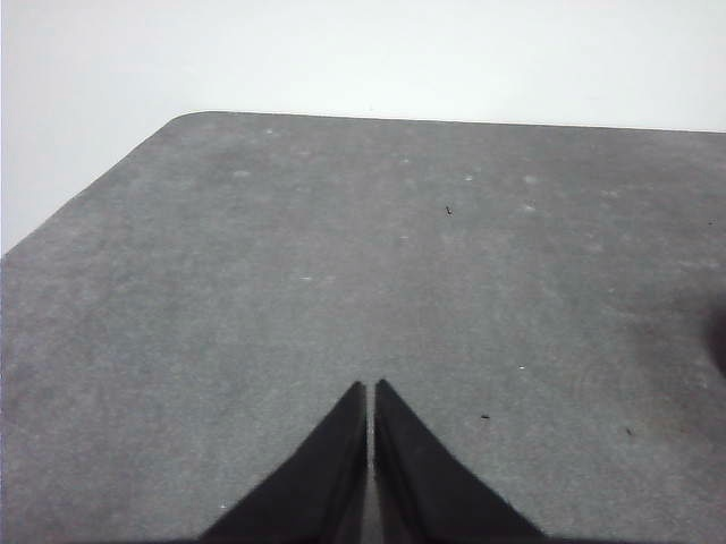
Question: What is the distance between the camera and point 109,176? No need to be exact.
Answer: Roughly 51 cm.

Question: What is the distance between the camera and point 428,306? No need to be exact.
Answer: Roughly 35 cm.

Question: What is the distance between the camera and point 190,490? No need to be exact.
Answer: Roughly 23 cm.

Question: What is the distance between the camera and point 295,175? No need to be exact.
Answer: Roughly 53 cm.

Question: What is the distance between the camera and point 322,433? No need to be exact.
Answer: Roughly 10 cm.

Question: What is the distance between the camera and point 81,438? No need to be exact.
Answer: Roughly 25 cm.

